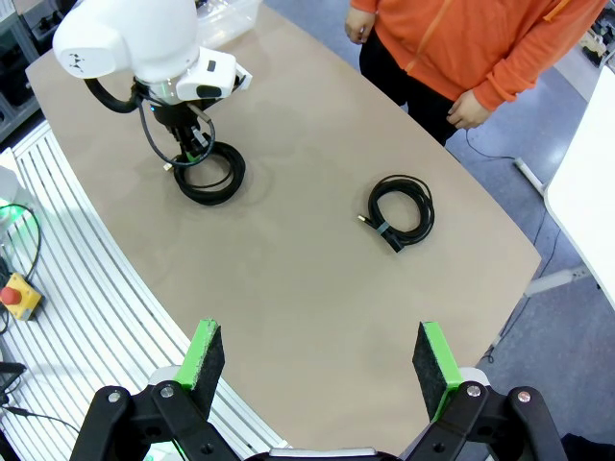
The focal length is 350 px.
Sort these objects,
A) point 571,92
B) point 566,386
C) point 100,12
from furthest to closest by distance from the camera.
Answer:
1. point 571,92
2. point 566,386
3. point 100,12

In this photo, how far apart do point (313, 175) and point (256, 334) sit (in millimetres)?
290

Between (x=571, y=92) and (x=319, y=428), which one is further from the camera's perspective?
(x=571, y=92)

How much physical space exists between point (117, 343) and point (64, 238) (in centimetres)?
27.0

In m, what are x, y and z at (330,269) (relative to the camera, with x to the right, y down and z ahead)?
(0.033, 0.052, 0.561)

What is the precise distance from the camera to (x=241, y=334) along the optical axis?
1.671 ft

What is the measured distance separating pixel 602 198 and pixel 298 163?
2.845 ft

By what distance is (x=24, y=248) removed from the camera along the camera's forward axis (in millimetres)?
626

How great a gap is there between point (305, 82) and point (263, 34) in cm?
18.4

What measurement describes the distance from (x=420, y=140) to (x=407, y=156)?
5.4 cm

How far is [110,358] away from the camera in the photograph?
591mm

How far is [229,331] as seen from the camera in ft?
1.667

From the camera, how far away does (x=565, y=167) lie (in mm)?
748

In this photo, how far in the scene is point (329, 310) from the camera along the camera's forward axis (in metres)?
0.539

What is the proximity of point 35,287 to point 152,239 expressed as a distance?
1.250ft

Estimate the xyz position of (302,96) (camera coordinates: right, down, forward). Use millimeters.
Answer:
(-14, -284, 664)

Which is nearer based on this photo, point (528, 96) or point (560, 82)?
point (528, 96)

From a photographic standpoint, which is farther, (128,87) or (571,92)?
(571,92)

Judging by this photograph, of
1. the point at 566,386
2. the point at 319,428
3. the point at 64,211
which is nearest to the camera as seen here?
the point at 319,428

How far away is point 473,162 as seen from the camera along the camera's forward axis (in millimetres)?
1804

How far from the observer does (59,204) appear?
0.669 metres

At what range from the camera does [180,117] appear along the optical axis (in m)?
0.445

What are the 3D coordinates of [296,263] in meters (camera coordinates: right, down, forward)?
(-0.021, 0.042, 0.556)
